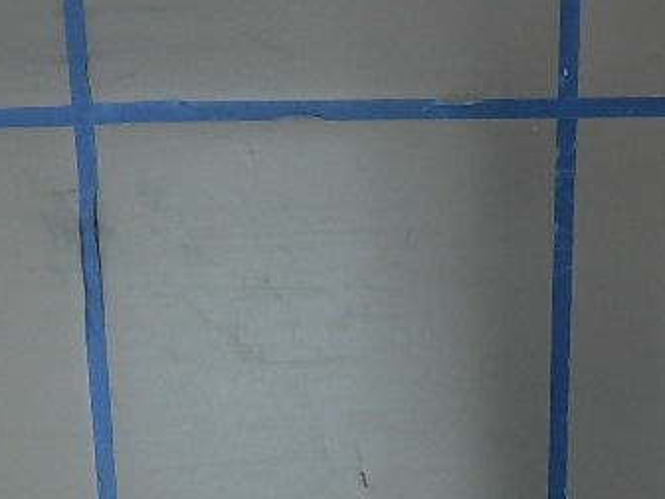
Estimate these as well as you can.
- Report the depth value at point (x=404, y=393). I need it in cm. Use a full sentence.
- Measured from the camera, point (x=404, y=393) is 47.7 cm away.
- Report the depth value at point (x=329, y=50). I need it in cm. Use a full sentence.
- The distance between the lens and point (x=329, y=50) is 45.1 cm.
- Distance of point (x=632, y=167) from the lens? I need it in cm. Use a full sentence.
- From the lens, point (x=632, y=167) is about 44.7 cm away.
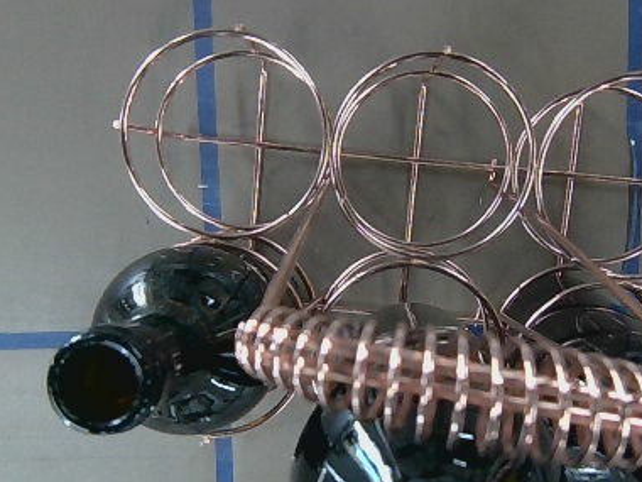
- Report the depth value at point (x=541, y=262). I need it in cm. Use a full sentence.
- Measured from the camera, point (x=541, y=262) is 43.9 cm away.
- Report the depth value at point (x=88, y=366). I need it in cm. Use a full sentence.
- The distance between the lens and point (x=88, y=366) is 20.0 cm.
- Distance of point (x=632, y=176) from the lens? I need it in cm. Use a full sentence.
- From the lens, point (x=632, y=176) is about 43.0 cm away.
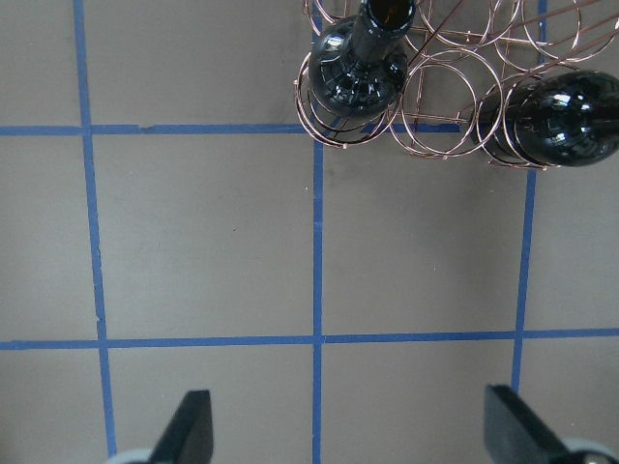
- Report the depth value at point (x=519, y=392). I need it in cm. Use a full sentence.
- Measured from the camera, point (x=519, y=392) is 54.1 cm away.
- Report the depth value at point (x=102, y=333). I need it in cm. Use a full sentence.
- The distance between the lens and point (x=102, y=333) is 50.7 cm.
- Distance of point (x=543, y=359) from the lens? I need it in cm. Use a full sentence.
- From the lens, point (x=543, y=359) is about 53.5 cm away.
